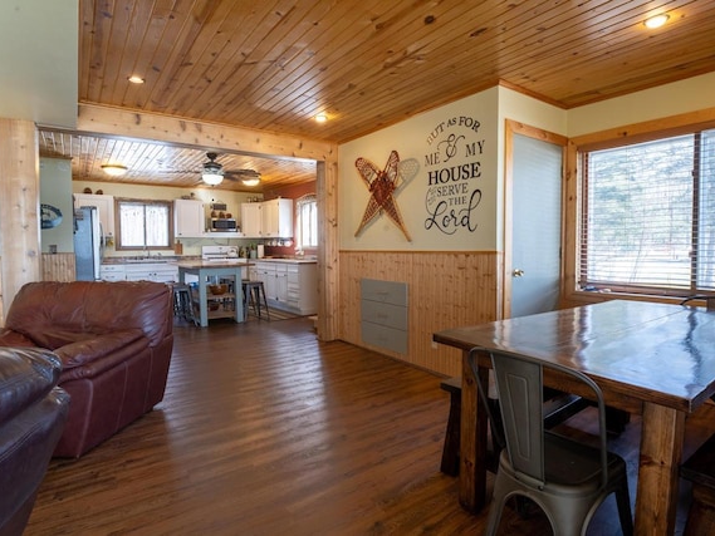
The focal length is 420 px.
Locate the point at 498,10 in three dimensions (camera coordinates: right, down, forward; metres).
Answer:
(0.77, -1.41, 2.29)

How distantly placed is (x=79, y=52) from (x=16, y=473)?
275 cm

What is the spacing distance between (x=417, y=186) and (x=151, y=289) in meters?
2.43

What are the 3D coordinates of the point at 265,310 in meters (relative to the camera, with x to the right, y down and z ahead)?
(-1.63, 0.77, 7.65)

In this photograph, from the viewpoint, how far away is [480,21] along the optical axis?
2.40 meters

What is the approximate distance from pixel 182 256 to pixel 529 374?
876 centimetres

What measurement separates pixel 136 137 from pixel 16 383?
3701mm

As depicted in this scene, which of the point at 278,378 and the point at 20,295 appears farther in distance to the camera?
the point at 278,378

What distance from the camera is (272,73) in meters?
3.15

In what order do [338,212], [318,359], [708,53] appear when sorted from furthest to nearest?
[338,212] → [318,359] → [708,53]

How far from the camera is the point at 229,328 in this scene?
614 cm

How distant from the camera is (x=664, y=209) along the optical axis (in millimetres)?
3298

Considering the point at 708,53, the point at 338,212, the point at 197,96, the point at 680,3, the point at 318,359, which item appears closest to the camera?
the point at 680,3

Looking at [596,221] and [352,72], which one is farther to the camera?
[596,221]

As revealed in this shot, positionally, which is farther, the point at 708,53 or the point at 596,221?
the point at 596,221

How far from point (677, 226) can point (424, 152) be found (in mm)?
2161

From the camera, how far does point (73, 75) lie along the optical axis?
2.66m

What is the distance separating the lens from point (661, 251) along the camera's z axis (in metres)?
3.33

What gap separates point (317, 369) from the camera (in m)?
4.05

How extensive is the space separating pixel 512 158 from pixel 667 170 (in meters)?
1.23

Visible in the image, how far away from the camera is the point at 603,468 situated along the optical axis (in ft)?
4.31

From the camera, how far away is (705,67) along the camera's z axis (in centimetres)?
294

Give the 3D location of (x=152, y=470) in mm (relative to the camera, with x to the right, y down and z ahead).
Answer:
(-1082, 1073, 2289)
